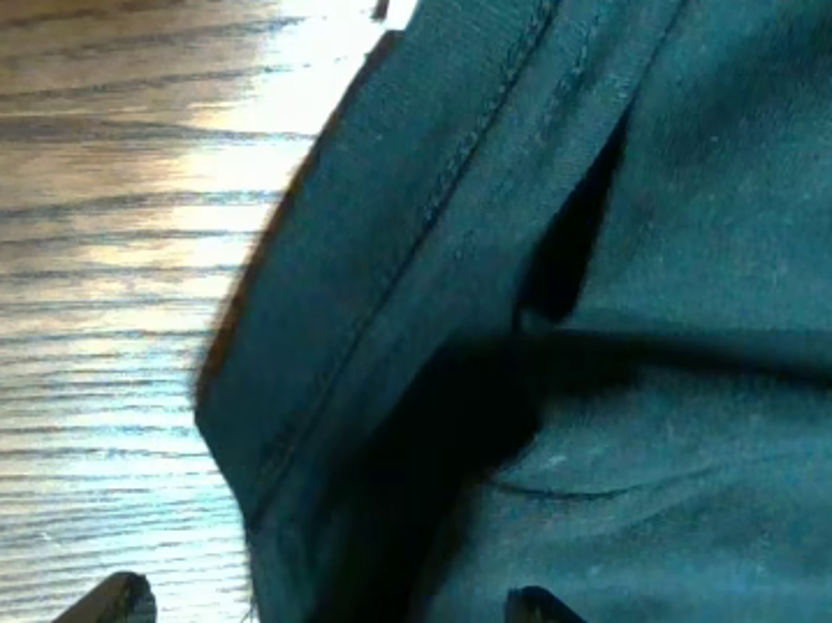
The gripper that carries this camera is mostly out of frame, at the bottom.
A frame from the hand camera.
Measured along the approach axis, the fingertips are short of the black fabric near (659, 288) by 4.5cm.
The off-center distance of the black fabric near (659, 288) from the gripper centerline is 5.5cm right.
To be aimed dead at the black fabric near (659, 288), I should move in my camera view up.
